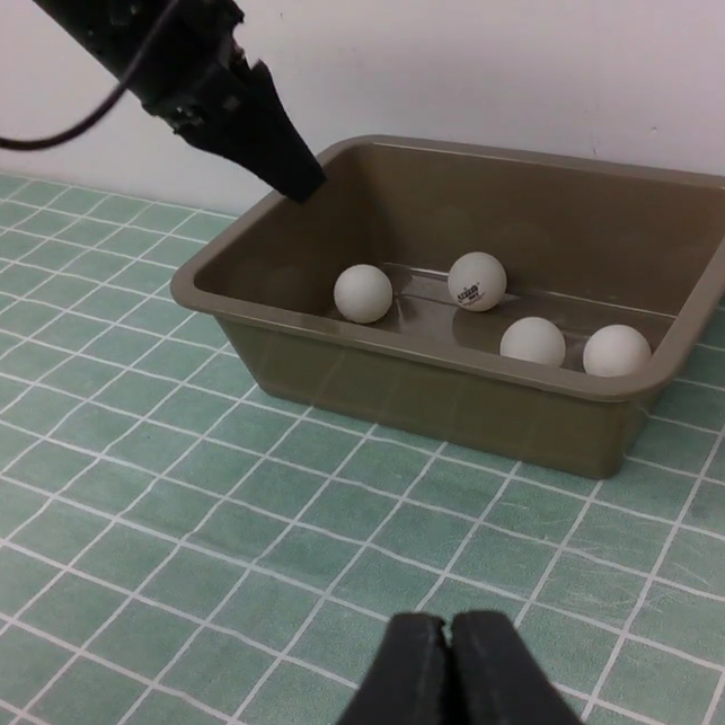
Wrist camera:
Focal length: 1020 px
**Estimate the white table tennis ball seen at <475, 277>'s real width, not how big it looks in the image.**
Best guess: 4.0 centimeters.

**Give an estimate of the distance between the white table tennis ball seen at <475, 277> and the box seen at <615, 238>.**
Approximately 9.6 centimeters.

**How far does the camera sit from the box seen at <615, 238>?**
That's 68.0 centimeters.

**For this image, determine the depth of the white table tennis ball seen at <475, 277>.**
69.5 centimeters from the camera.

